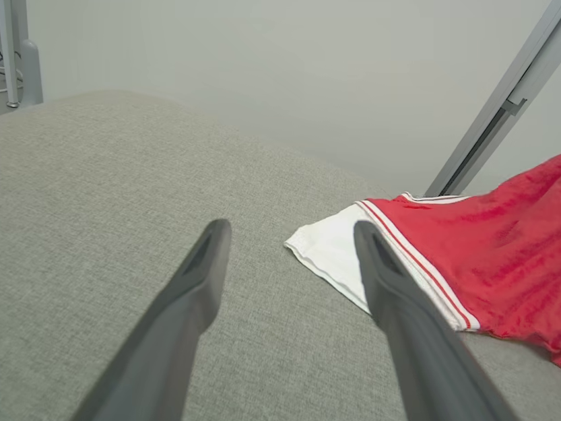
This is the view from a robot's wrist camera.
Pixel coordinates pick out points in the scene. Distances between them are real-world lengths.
How distant is the spot at <259, 322> from the spot at <490, 22>?
About 24.7 inches.
Relative to the camera, is the spot at <174, 81> farther off than the spot at <259, 322>?
Yes.
How far away does the spot at <46, 410> sit from the point where this was shot?
About 5.9 inches.
Is the distance from the camera to the spot at <100, 222> greater than the distance to the spot at <345, 10>?
No.
Estimate depth: the spot at <490, 22>.
About 20.7 inches.
From the camera, how far is the spot at <384, 199>?
About 14.4 inches.
